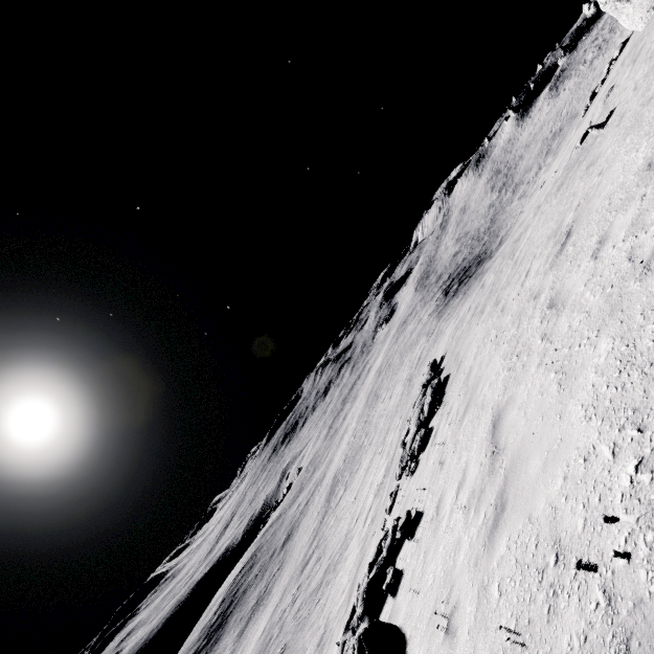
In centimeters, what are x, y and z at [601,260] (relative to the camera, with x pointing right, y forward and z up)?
(371, 454, 90)

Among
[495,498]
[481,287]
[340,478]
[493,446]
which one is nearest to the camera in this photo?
[495,498]

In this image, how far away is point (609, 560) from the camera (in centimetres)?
198

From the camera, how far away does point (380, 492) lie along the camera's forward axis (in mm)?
22020

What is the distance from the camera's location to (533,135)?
67.8 meters

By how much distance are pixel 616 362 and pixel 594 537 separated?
1513 millimetres

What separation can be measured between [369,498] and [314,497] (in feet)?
100

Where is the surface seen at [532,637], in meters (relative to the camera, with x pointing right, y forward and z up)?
(1.42, 2.33, -2.15)

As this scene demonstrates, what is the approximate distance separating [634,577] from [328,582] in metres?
26.0

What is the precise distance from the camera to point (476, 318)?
1366 cm

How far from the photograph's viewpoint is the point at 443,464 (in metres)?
7.59

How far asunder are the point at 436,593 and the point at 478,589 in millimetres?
1433

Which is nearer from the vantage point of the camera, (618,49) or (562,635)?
(562,635)

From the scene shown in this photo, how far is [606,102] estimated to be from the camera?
43.8 feet

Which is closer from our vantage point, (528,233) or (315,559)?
(528,233)

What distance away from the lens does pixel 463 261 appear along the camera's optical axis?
5725cm

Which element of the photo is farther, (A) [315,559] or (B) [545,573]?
(A) [315,559]

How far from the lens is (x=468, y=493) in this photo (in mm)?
5090

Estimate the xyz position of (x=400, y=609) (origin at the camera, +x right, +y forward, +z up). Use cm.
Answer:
(129, 585, -493)

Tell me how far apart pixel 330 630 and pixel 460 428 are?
17.6 meters

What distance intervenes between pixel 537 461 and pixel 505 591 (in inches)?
47.0

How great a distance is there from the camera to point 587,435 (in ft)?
9.09

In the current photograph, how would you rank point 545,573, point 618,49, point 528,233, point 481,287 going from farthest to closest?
point 618,49 > point 481,287 > point 528,233 > point 545,573
